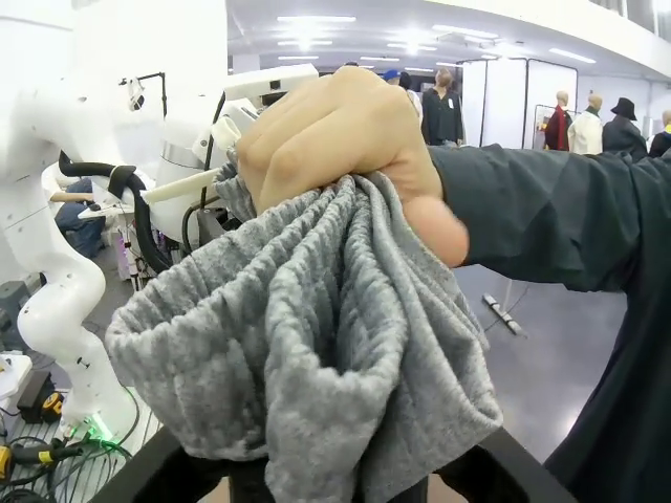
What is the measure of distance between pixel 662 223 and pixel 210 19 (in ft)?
13.489

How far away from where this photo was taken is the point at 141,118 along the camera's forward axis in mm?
2175

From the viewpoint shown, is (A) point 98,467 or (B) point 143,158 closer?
(A) point 98,467

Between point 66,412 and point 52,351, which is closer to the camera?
point 52,351

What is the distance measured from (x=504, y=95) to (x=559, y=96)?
1627 millimetres

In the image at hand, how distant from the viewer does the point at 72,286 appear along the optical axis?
24.19 inches

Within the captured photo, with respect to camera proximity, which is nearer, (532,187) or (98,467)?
(532,187)

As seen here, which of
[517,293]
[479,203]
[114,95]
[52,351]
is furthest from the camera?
[517,293]

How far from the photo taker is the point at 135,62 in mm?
3132

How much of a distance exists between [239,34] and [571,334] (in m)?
5.625

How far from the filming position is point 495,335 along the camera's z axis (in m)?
2.241

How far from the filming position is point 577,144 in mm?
2932

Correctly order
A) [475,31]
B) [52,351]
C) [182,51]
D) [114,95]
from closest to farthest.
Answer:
[52,351] < [114,95] < [182,51] < [475,31]

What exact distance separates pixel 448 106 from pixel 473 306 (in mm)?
2549

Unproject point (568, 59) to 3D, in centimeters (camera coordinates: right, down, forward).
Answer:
(339.3, -296.2, 425.1)

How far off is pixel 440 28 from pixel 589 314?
422.3 cm

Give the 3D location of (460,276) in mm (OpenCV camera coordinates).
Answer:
(1014, 111, 2985)

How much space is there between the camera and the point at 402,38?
5228 millimetres

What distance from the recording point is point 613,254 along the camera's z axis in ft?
0.917

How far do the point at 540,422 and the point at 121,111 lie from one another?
10.081 ft

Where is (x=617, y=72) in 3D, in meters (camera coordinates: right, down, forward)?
(4.317, -2.912, 4.166)

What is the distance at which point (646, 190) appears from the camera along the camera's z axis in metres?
0.278

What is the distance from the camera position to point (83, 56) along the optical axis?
291.5 centimetres
